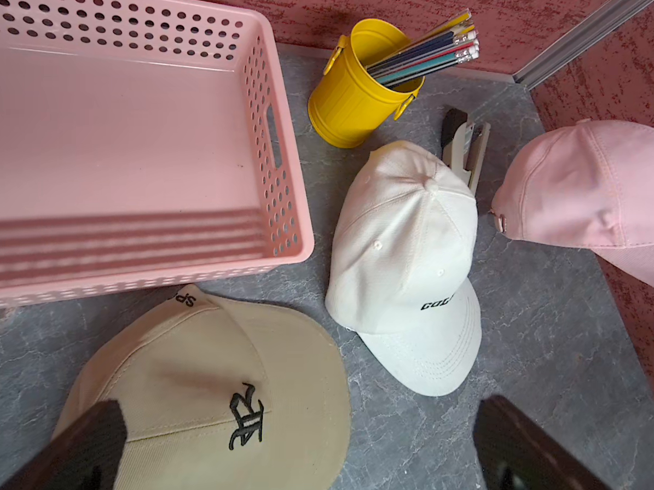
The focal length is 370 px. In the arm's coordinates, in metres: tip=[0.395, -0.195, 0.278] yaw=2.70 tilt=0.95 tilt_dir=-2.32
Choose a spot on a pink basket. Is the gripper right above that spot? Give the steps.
Pink basket: pixel (42, 153)
Where the gripper would land: (193, 396)
Offset right in the image: about -0.144 m
Offset up in the image: about 0.187 m
Image right, in the arm's axes = (cos(yaw), sin(yaw)) = (cos(2.70), sin(2.70)) = (-0.904, 0.427)
Image up, in the arm's axes = (-sin(yaw), cos(yaw)) = (-0.427, -0.904)
Move = offset right * image right + offset up * image up = -0.144 * (-0.904, 0.427) + 0.187 * (-0.427, -0.904) = (0.050, -0.231) m
Target = tip + move = (0.395, -0.195) + (0.050, -0.231) = (0.445, -0.426) m
Distance to move = sqrt(0.050^2 + (-0.231)^2) = 0.236 m
Lined up (within 0.02 m)? 0.236 >= 0.02, so no
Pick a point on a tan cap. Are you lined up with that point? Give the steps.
Tan cap: pixel (225, 377)
Where the gripper would land: (193, 396)
Offset right in the image: about 0.027 m
Offset up in the image: about 0.011 m
Image right, in the arm's axes = (cos(yaw), sin(yaw)) = (cos(2.70), sin(2.70)) = (-0.904, 0.427)
Image up, in the arm's axes = (-sin(yaw), cos(yaw)) = (-0.427, -0.904)
Move = offset right * image right + offset up * image up = 0.027 * (-0.904, 0.427) + 0.011 * (-0.427, -0.904) = (-0.029, 0.002) m
Target = tip + move = (0.395, -0.195) + (-0.029, 0.002) = (0.366, -0.193) m
Distance to move = sqrt((-0.029)^2 + 0.002^2) = 0.029 m
Lined up (within 0.02 m)? 0.029 >= 0.02, so no
